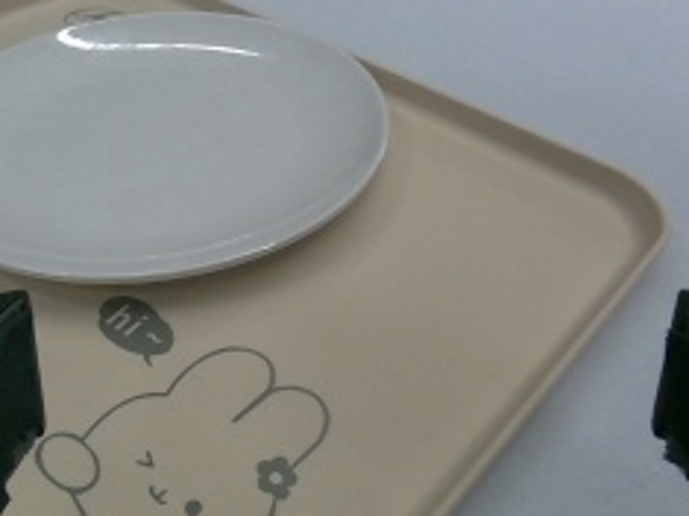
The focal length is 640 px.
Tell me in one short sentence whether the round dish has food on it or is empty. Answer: The round dish is empty.
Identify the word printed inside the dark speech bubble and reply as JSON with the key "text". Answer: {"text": "hi~"}
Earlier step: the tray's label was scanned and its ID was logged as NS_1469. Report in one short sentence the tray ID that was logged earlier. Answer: The logged tray ID was NS_1469.
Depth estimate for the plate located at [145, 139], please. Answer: It's about 11.2 inches away.
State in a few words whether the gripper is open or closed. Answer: The gripper is open.
